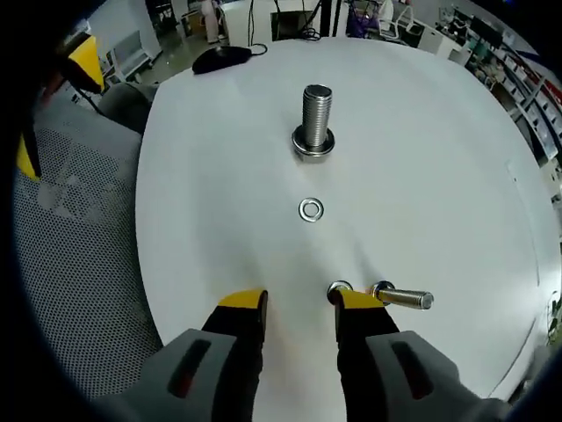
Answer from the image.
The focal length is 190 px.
Need the camera-distance difference: the white table near column 439, row 176 minus the small bolt near column 400, row 297.
(A) 0.038 meters (B) 0.071 meters
(B)

Work out whether the threaded stud near column 316, row 112 or the small washer near column 311, row 211 is the more distant one.
(A) the threaded stud (B) the small washer
(B)

Distance of the spot at pixel column 414, row 205 from the lens?
(A) 0.315 meters (B) 0.146 meters
(B)

Please tell me the depth of the spot at pixel column 263, row 265 as seen from the camera.
(A) 0.198 meters (B) 0.089 meters (C) 0.133 meters
(C)

Checking: how far is the spot at pixel column 275, row 160 from my camera right now?
(A) 0.672 meters (B) 0.164 meters (C) 0.332 meters
(B)

Which one is closer to the lens, the spot at pixel column 374, row 100 or the spot at pixel column 227, row 270, in this image?
(A) the spot at pixel column 227, row 270 (B) the spot at pixel column 374, row 100
(A)

